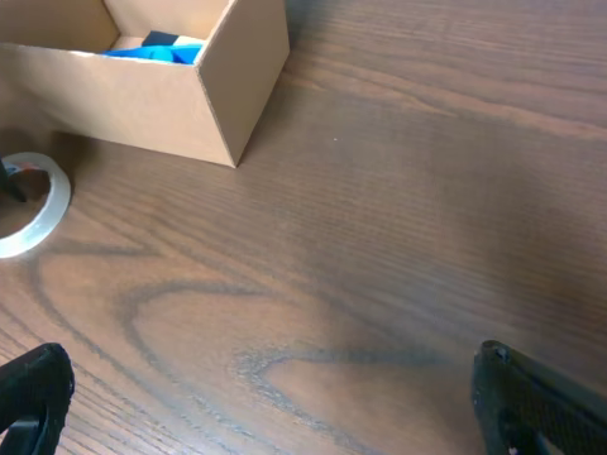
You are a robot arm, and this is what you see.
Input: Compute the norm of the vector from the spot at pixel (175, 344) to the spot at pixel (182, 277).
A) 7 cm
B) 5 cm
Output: B
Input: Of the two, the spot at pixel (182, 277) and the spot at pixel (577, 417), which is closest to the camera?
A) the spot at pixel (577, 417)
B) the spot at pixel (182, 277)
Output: A
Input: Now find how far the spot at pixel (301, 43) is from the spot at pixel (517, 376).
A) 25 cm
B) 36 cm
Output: B
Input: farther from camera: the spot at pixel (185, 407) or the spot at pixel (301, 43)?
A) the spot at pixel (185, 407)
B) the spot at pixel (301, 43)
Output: B
